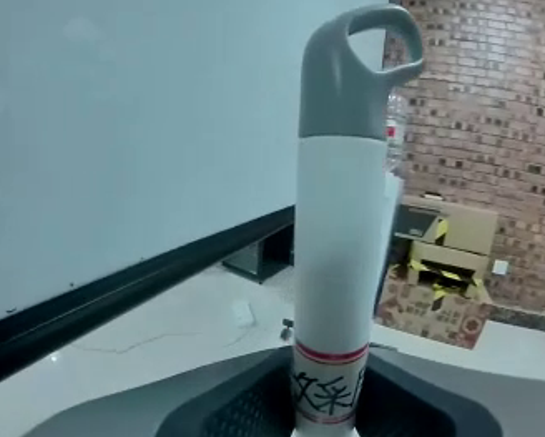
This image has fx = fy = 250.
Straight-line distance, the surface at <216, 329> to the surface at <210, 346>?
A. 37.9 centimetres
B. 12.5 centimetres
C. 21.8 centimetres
B.
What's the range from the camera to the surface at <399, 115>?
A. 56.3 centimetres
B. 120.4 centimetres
B.
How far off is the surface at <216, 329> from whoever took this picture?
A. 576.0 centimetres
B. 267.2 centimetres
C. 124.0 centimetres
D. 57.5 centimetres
C.
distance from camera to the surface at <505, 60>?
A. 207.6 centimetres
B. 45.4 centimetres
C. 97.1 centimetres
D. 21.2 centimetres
C.
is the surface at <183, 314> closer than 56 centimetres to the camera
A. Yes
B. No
B.
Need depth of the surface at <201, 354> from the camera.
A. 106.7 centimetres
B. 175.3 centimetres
A.
